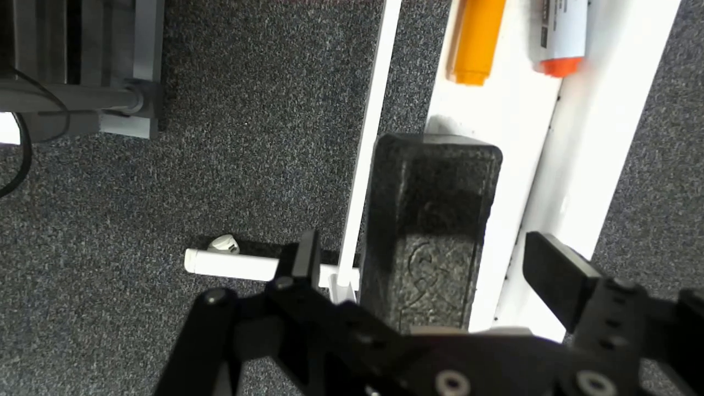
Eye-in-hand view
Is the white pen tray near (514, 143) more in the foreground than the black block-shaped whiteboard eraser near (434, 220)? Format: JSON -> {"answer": false}
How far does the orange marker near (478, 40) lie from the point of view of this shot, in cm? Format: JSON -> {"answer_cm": 17.9}
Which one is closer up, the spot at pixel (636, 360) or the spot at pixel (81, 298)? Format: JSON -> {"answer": "spot at pixel (636, 360)"}
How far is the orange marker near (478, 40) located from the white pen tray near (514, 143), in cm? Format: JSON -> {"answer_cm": 5.7}
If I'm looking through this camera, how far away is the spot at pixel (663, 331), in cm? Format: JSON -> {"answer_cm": 11.5}
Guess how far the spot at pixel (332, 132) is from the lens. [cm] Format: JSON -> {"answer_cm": 89.1}
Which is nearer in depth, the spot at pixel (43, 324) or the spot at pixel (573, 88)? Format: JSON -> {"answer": "spot at pixel (573, 88)"}
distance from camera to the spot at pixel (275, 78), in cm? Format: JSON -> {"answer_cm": 85.5}
